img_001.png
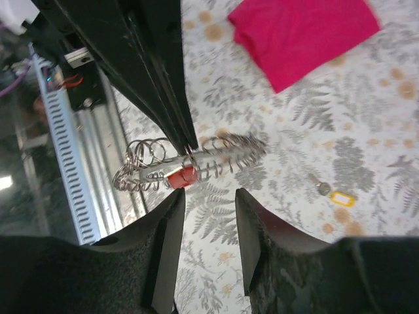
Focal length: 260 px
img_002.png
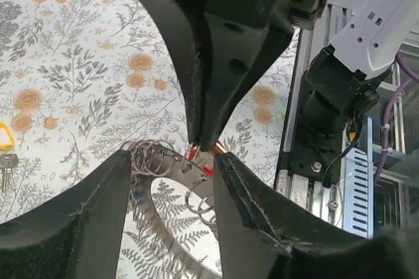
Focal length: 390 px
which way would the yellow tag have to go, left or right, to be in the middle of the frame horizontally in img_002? right
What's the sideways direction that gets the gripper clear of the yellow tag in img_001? left
